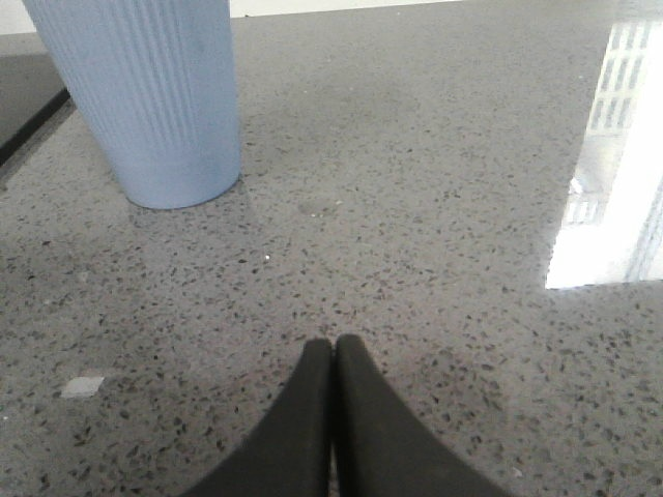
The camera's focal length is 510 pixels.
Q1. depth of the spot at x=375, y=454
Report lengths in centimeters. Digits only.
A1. 7.0

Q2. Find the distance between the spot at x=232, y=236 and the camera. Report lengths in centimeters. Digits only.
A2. 21.5

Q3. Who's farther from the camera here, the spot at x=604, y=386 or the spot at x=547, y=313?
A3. spot at x=547, y=313

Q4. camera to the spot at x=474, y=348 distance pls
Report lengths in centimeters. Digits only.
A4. 16.1

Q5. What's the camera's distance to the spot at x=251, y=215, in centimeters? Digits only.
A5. 22.7

